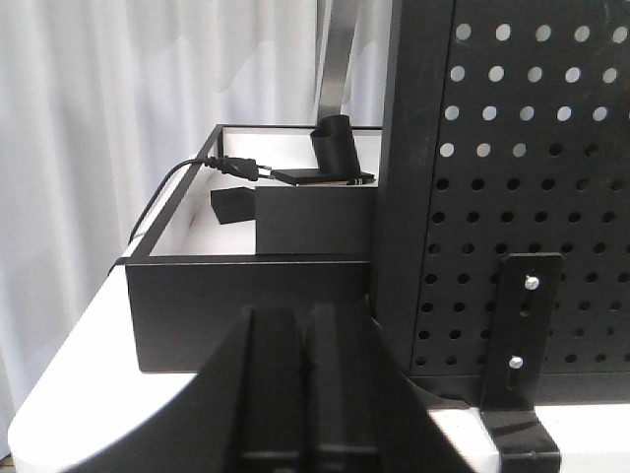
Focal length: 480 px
<question>Can you tell me whether the spot at (410, 91) or the spot at (94, 320) is closer to the camera?
[1] the spot at (94, 320)
[2] the spot at (410, 91)</question>
<answer>2</answer>
<question>What's the range from the camera to the spot at (572, 247)?
[1] 110.1 cm
[2] 23.3 cm
[3] 239.3 cm
[4] 50.7 cm</question>
<answer>2</answer>
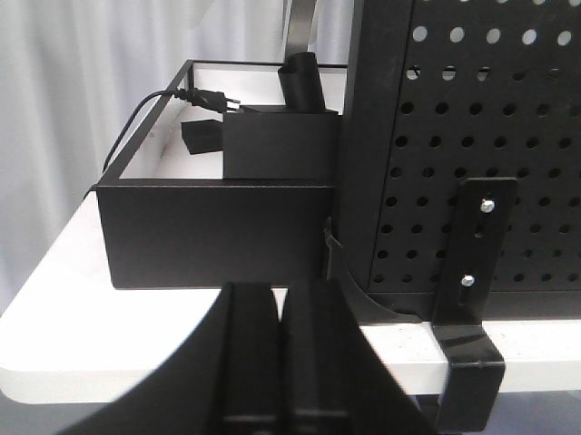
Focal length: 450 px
<question>Can you tell me whether the spot at (24, 211) or the spot at (334, 361) is closer to the camera?
[1] the spot at (24, 211)
[2] the spot at (334, 361)</question>
<answer>2</answer>
<question>What's the range from the camera to the spot at (247, 217)?
[1] 116.8 cm
[2] 246.9 cm
[3] 55.3 cm
[4] 26.1 cm</question>
<answer>4</answer>
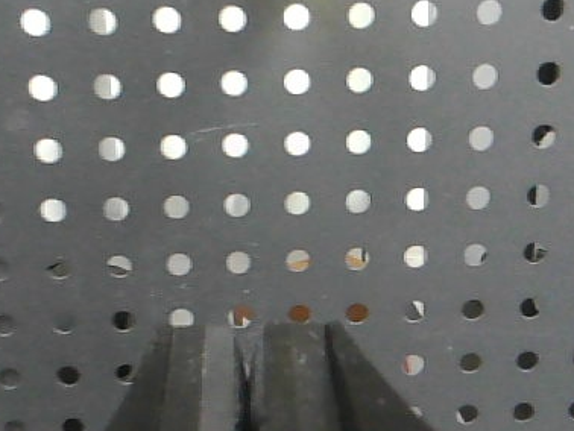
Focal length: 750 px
<question>What's the range from the camera to the spot at (0, 18)?
[1] 17.7 cm
[2] 9.3 cm</question>
<answer>1</answer>
